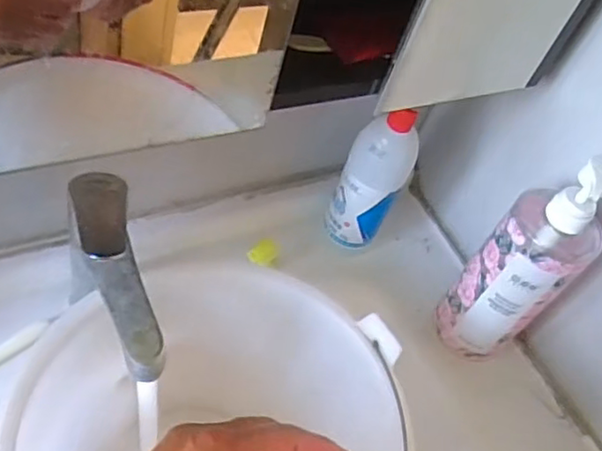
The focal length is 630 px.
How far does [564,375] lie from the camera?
2.176 feet

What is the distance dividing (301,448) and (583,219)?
1.081 feet

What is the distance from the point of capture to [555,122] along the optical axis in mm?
592

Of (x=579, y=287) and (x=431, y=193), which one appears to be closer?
(x=579, y=287)

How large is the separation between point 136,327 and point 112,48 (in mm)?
1504

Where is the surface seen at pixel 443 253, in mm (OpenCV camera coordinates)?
(172, 33, 746)

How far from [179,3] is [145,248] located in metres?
1.294

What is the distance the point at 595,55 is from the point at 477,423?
1.218 feet

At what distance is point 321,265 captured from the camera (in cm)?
69.7

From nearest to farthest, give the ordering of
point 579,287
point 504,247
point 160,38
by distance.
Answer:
point 504,247, point 579,287, point 160,38

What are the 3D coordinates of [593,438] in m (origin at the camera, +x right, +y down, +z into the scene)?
(0.300, 0.219, 0.627)

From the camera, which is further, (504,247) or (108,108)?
(108,108)

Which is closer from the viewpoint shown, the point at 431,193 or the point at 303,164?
the point at 303,164

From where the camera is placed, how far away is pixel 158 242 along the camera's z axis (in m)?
0.650

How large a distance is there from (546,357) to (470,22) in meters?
0.416

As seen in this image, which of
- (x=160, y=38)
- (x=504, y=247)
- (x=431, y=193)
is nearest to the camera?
(x=504, y=247)

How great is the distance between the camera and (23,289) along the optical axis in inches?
23.31

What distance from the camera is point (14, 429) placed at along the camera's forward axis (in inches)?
17.32

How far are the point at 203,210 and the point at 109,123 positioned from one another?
0.417ft

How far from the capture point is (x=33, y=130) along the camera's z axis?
23.99 inches

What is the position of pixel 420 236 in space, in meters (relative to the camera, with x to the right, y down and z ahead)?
(0.146, 0.013, 0.756)

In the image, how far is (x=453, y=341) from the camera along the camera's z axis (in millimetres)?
645

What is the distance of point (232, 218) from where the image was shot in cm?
68.2
